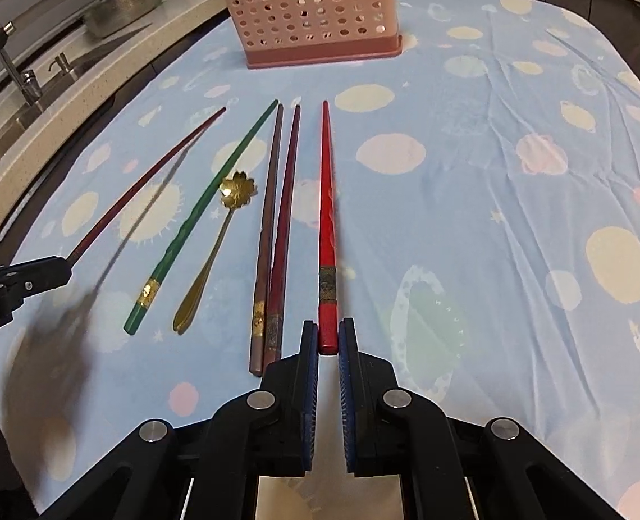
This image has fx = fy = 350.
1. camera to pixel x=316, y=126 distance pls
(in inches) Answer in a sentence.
Pixel x=316, y=126 lies at roughly 10.6 inches from the camera.
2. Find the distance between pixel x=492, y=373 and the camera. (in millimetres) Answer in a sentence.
Pixel x=492, y=373 has a depth from the camera of 140 millimetres.
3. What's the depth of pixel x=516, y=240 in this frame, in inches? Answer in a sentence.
Along the camera's viewing axis, pixel x=516, y=240 is 6.8 inches out.
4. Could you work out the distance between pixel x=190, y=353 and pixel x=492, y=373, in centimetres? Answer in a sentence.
The distance from pixel x=190, y=353 to pixel x=492, y=373 is 15.6 centimetres.
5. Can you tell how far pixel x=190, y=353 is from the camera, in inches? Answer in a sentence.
Pixel x=190, y=353 is at a depth of 7.1 inches.
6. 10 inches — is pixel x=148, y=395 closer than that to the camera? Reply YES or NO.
YES
